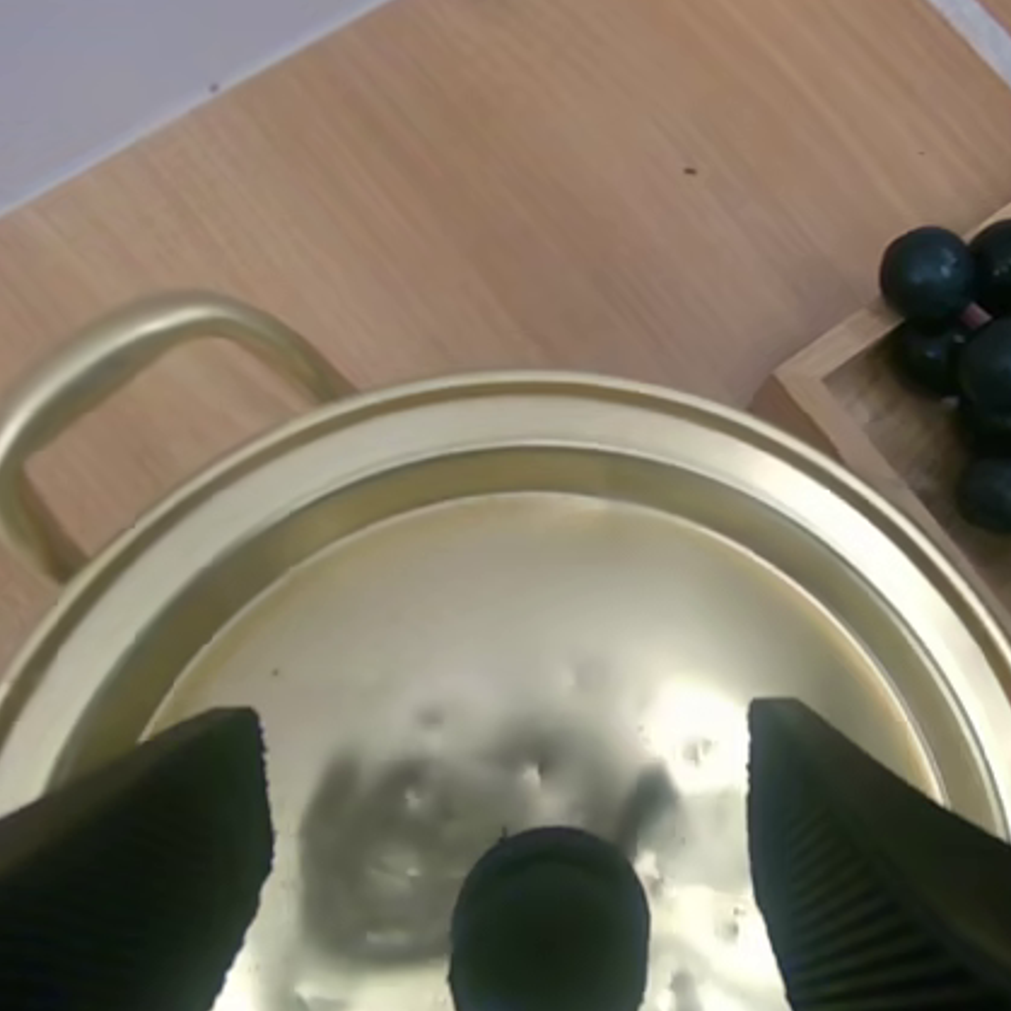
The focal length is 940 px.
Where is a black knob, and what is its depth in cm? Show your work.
Pixel: (546, 944)
Opposite edges: (449, 941), (646, 954)
Span in the image = sqrt((646 - 449)^2 + (954 - 941)^2) = 197 px
Physical span: about 2.4 cm
Depth = focal length * physical span / span in the image = 940 * 2.4 / 197 = 11.5 cm
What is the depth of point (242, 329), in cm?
13.8
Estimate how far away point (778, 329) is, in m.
0.241
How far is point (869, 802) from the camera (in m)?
0.089
